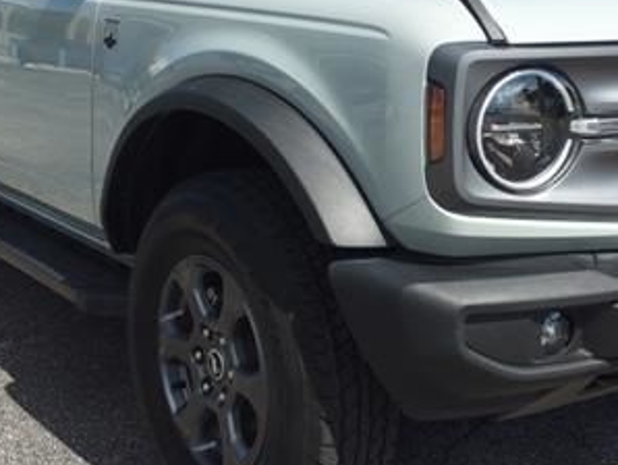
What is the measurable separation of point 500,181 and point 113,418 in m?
1.87

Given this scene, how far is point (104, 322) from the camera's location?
448 cm

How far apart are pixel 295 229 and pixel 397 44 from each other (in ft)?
1.70

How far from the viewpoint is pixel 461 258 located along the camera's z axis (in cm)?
221

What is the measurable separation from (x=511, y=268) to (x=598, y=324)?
0.21 meters

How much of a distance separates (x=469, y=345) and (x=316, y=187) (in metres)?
0.46

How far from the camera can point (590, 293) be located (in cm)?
214

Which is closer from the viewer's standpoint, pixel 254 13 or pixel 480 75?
pixel 480 75

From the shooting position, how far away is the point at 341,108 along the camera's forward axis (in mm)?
2302

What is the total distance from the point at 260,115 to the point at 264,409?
0.67 meters

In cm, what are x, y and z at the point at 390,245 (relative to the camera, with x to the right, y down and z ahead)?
(17, 3, 227)

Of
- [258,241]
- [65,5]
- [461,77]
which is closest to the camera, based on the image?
[461,77]

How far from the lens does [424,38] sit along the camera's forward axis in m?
2.14

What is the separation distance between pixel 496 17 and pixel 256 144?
2.00ft

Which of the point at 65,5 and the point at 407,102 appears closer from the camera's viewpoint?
the point at 407,102

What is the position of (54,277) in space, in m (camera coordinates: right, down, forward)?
(-0.77, 0.13, 3.39)

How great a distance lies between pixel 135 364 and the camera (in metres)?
3.05

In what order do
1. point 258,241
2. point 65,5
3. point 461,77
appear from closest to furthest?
point 461,77 < point 258,241 < point 65,5

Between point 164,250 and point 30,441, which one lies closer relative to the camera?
point 164,250

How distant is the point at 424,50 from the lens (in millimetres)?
2124

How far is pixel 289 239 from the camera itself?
2442mm

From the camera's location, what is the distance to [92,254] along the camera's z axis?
3648 mm

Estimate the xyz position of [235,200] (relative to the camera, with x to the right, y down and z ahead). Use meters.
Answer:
(-0.17, -0.08, 2.55)
